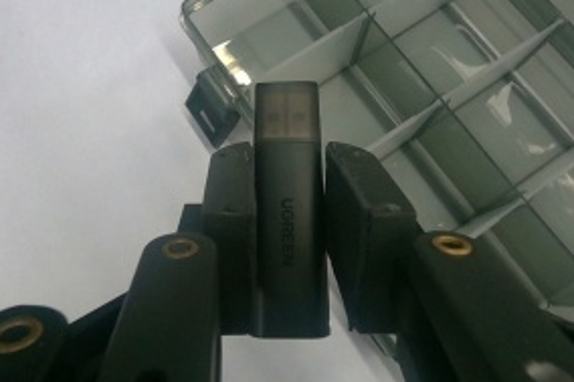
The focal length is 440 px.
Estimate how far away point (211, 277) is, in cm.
6.6
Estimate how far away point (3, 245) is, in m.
0.207
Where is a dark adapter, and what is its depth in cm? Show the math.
Pixel: (290, 314)
Edges: (291, 83), (291, 336)
Apparent size = 336 - 83 = 253 px
Real size ≈ 5.5 cm
Depth = focal length * real size / apparent size = 440 * 5.5 / 253 = 9.6 cm
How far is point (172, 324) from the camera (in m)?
0.056
